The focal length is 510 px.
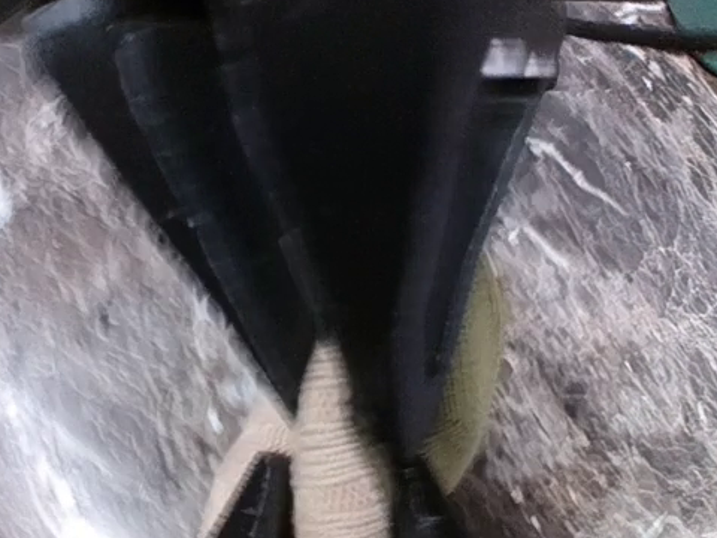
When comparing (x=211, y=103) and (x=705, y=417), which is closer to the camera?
(x=211, y=103)

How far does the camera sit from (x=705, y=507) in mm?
122

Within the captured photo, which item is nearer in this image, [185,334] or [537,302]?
[185,334]

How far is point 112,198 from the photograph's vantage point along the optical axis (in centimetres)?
12.2

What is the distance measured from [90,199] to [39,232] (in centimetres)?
1.6

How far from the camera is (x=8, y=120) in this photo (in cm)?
12.4

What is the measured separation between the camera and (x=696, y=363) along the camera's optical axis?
0.140 m

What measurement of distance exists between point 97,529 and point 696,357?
0.580 feet

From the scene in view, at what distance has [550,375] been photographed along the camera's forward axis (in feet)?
0.420

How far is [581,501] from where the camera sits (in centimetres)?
11.6

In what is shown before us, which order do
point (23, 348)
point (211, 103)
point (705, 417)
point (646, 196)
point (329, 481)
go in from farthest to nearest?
point (646, 196) → point (705, 417) → point (23, 348) → point (329, 481) → point (211, 103)

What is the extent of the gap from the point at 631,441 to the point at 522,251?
0.208ft

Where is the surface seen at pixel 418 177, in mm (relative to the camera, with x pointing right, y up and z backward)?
(5, 8, -44)

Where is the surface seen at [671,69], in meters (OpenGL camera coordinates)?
(0.149, 0.094, -0.199)

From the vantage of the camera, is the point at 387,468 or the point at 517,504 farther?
the point at 517,504

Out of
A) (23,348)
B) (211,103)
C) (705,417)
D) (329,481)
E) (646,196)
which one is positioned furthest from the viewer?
(646,196)

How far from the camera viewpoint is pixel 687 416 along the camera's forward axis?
132mm

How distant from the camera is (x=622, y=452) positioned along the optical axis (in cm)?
12.4

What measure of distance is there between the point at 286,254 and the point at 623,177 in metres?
0.145

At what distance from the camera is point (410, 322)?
64mm

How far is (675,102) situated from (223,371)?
21.2 centimetres

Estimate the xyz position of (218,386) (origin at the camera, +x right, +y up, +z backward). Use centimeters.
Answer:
(-3.1, -2.6, -11.0)

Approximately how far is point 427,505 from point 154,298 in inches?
3.02
